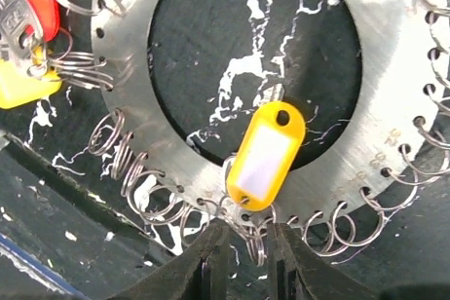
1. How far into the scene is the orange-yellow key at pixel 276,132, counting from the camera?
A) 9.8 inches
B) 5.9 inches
B
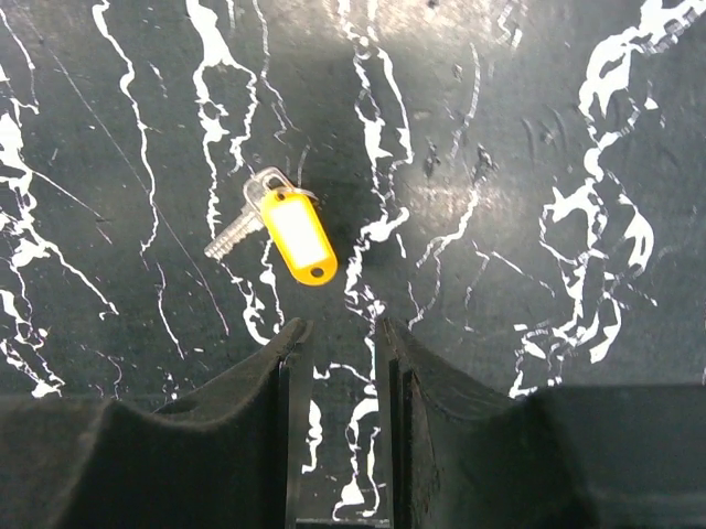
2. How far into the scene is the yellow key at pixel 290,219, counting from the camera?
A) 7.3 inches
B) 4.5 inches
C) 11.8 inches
A
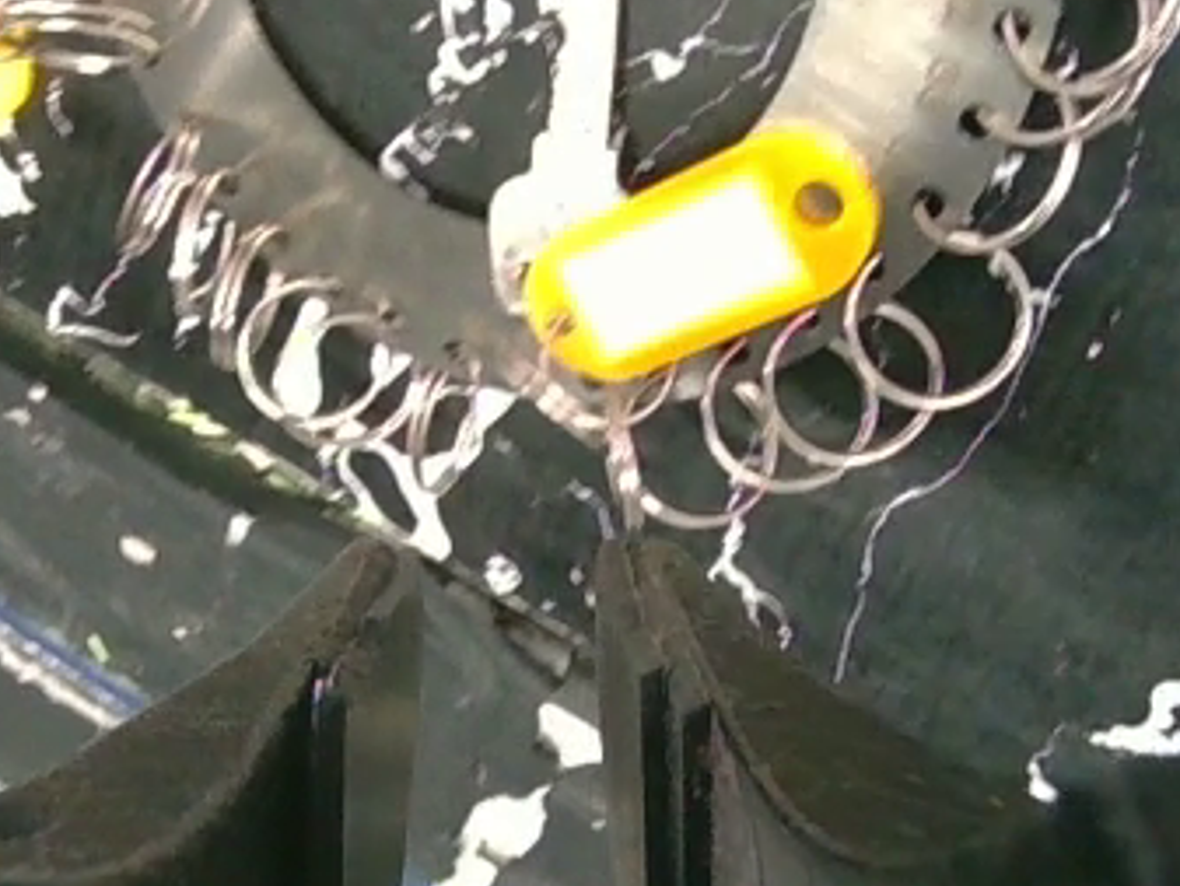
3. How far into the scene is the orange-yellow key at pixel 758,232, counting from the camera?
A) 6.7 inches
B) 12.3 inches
A
